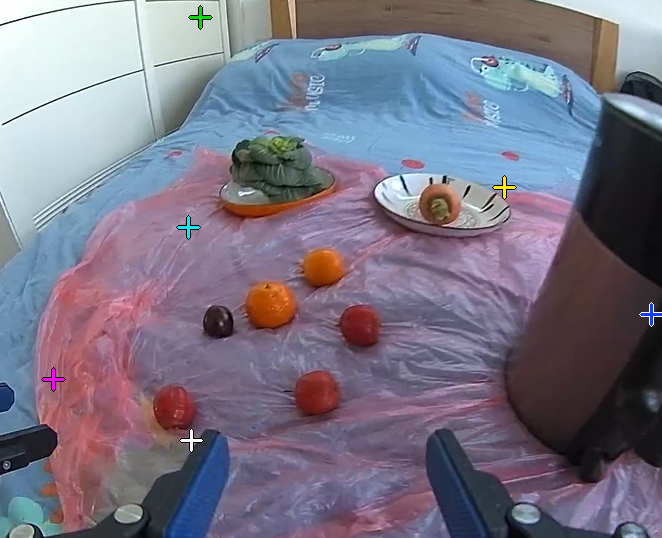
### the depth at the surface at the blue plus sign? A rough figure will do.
16 cm.

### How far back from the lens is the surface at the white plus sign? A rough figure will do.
25 cm.

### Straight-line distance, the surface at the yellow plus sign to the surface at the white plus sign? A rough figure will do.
59 cm.

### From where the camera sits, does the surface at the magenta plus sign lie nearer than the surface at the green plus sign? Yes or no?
Yes.

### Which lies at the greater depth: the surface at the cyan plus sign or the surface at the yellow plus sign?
The surface at the yellow plus sign.

